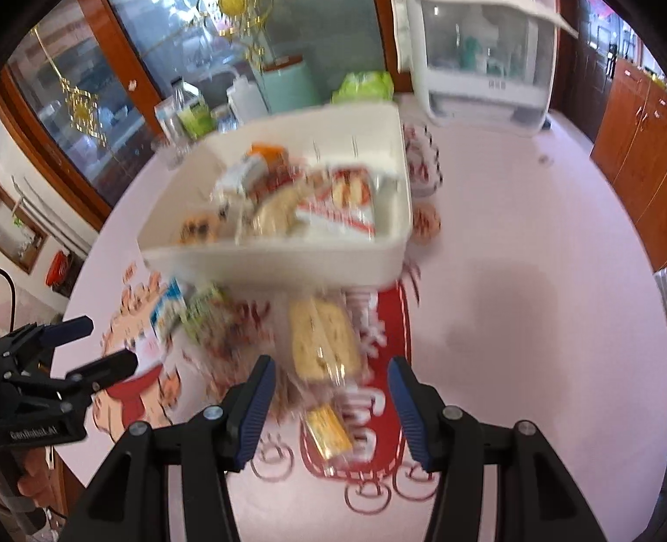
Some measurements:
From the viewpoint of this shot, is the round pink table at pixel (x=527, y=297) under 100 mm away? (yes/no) no
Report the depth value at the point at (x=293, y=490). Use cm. 17.4 cm
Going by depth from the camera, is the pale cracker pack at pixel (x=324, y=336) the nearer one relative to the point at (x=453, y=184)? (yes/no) yes
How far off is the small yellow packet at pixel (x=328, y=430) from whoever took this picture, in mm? 184 mm
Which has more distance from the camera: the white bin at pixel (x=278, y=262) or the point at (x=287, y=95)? the point at (x=287, y=95)
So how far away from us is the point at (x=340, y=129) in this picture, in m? 0.348 m
